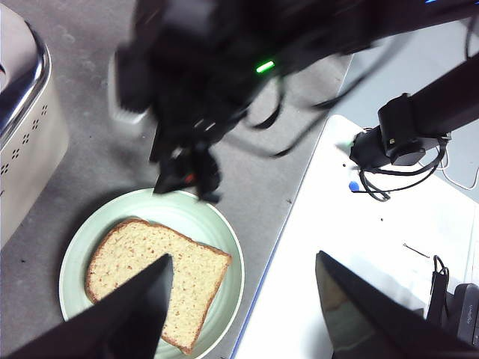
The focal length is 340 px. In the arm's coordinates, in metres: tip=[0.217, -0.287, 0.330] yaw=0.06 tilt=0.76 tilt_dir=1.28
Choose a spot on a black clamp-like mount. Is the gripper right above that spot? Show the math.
Black clamp-like mount: at (397, 137)
Spot straight below the gripper: (164, 291)
Gap right in the picture ≈ 0.273 m
Gap up in the picture ≈ 0.190 m
Picture right, in the arm's axes = (cos(yaw), sin(yaw)) = (cos(0.06), sin(0.06)) = (0.998, 0.060)
Picture up, in the arm's axes = (-sin(yaw), cos(yaw)) = (-0.060, 0.998)
Move = gap right * picture right + gap up * picture up = 0.273 * (0.998, 0.060) + 0.190 * (-0.060, 0.998) = (0.261, 0.206) m
New position = tip + move = (0.217, -0.287) + (0.261, 0.206) = (0.478, -0.081) m
Distance to move = sqrt(0.261^2 + 0.206^2) = 0.333 m
Lined up (within 0.02 m)? 0.333 >= 0.02, so no
